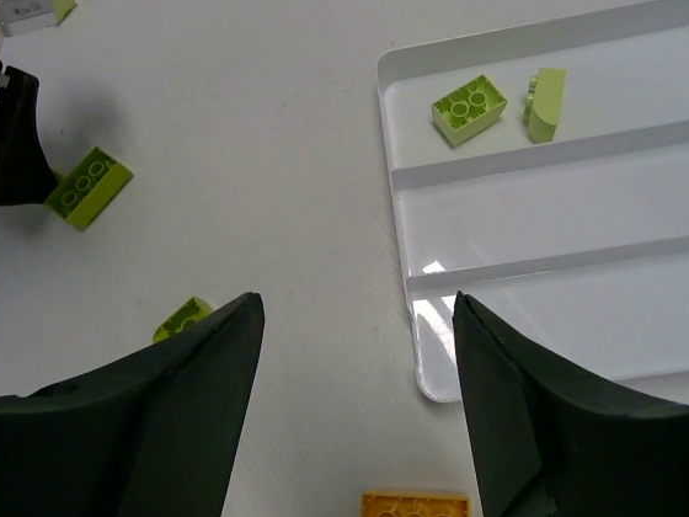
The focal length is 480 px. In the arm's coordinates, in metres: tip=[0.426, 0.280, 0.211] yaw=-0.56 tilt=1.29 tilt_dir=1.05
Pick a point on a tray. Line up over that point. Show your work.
Tray: at (617, 238)
Spot straight below the gripper: (408, 385)
Offset right in the image ≈ 0.148 m
Offset up in the image ≈ 0.096 m
Image right, in the arm's axes = (cos(yaw), sin(yaw)) = (cos(-0.56), sin(-0.56)) = (0.847, -0.531)
Image up, in the arm's axes = (-sin(yaw), cos(yaw)) = (0.531, 0.847)
Move = offset right * image right + offset up * image up = 0.148 * (0.847, -0.531) + 0.096 * (0.531, 0.847) = (0.176, 0.003) m
New position = tip + move = (0.426, 0.280) + (0.176, 0.003) = (0.602, 0.283) m
Distance to move = sqrt(0.176^2 + 0.003^2) = 0.176 m
Already lined up (within 0.02 m)? 0.176 >= 0.02, so no
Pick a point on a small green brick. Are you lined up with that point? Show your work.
Small green brick: at (84, 195)
Spot straight below the gripper: (408, 385)
Offset right in the image ≈ -0.265 m
Offset up in the image ≈ 0.154 m
Image right, in the arm's axes = (cos(yaw), sin(yaw)) = (cos(-0.56), sin(-0.56)) = (0.847, -0.531)
Image up, in the arm's axes = (-sin(yaw), cos(yaw)) = (0.531, 0.847)
Move = offset right * image right + offset up * image up = -0.265 * (0.847, -0.531) + 0.154 * (0.531, 0.847) = (-0.143, 0.271) m
New position = tip + move = (0.426, 0.280) + (-0.143, 0.271) = (0.283, 0.551) m
Distance to move = sqrt((-0.143)^2 + 0.271^2) = 0.306 m
Lined up (within 0.02 m)? 0.306 >= 0.02, so no
